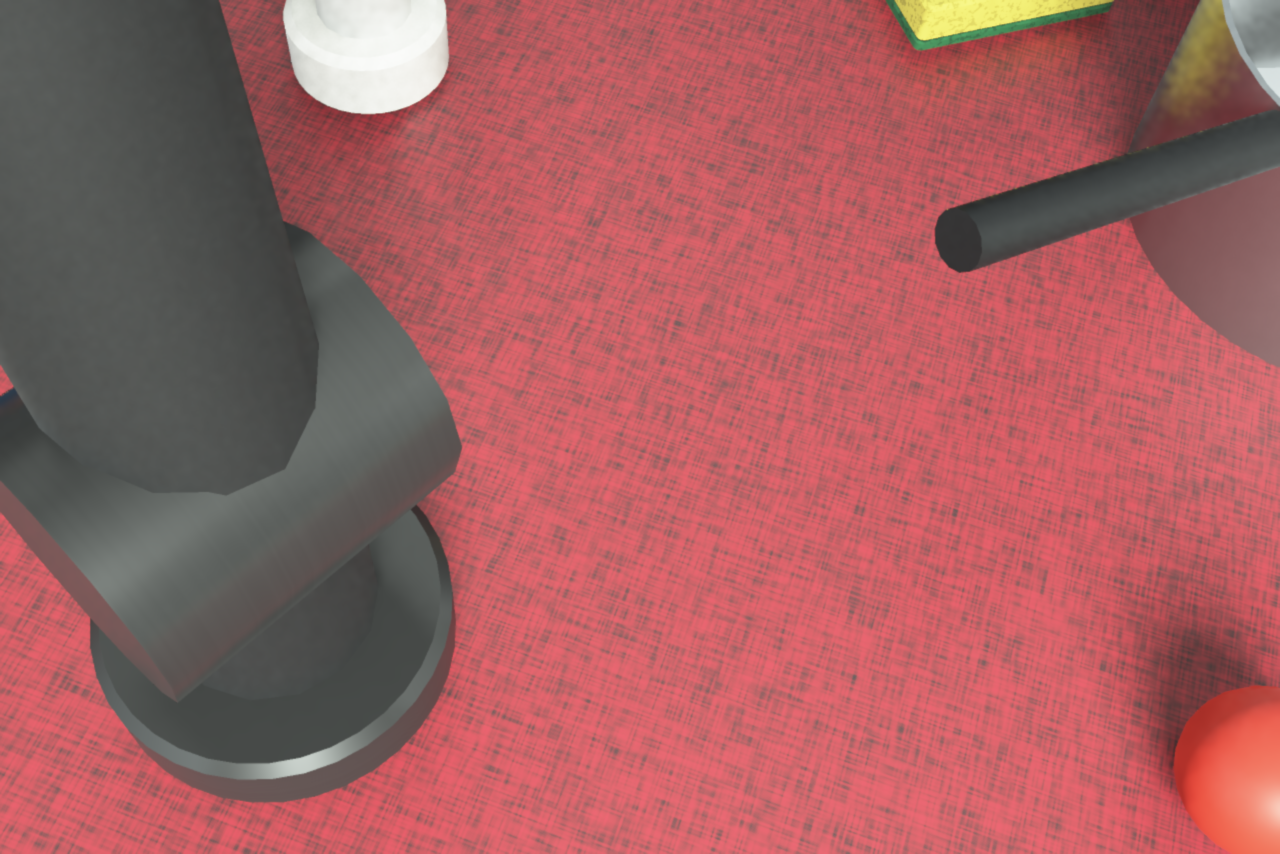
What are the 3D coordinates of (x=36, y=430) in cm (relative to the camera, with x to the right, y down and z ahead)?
(-14.9, 0.1, 34.5)

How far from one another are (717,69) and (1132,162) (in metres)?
0.247

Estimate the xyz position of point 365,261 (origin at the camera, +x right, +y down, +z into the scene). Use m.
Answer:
(-0.119, -0.072, 0.605)

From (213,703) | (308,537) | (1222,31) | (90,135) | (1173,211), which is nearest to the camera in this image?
(90,135)

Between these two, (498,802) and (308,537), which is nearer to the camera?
(308,537)

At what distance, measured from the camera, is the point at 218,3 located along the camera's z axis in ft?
0.899

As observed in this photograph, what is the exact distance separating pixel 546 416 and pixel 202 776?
195 mm

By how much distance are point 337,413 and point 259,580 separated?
0.048 m

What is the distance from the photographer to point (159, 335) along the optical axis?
298 mm

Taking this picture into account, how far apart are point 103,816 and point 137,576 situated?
0.177 metres

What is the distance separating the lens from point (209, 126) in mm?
275

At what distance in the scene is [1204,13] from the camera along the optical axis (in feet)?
1.899

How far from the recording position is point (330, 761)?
460 millimetres

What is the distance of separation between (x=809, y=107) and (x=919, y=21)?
0.072 m

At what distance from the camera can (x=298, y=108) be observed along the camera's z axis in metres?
0.647

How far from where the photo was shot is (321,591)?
42.1 cm

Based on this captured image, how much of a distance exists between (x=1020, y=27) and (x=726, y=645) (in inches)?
14.66

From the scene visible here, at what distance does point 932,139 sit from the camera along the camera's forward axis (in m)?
0.665

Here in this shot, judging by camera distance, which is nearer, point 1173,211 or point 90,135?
point 90,135

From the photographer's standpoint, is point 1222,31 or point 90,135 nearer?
point 90,135

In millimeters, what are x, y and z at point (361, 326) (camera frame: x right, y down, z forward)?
(-74, -27, 372)

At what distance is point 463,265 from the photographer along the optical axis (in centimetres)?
60.7

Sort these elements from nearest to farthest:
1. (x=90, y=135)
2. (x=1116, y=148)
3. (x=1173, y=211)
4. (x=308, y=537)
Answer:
(x=90, y=135) → (x=308, y=537) → (x=1173, y=211) → (x=1116, y=148)
